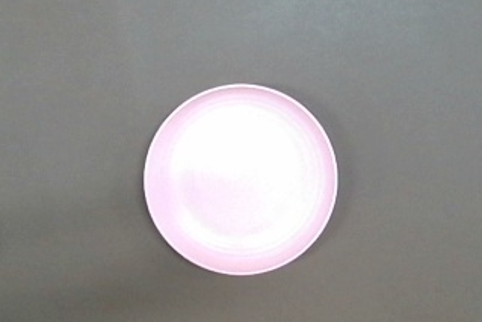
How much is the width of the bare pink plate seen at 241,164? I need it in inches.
about 7.7 in
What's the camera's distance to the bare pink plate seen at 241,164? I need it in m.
about 0.611 m
